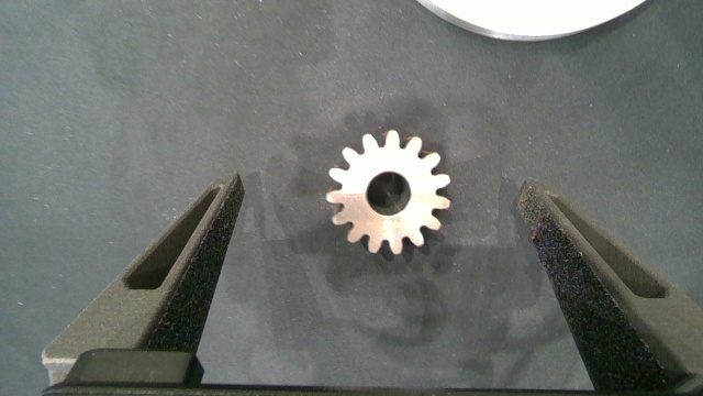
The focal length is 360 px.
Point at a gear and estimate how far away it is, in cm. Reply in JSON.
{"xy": [397, 218], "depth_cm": 12.2}
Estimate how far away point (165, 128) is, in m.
0.141
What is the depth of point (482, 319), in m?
0.155
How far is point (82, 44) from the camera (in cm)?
13.6
